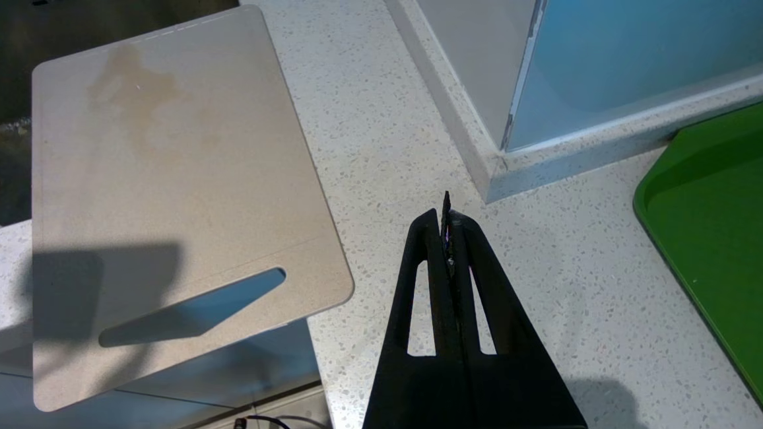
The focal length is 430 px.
**In this image, is the cutting board narrower than 180 millimetres?**
No

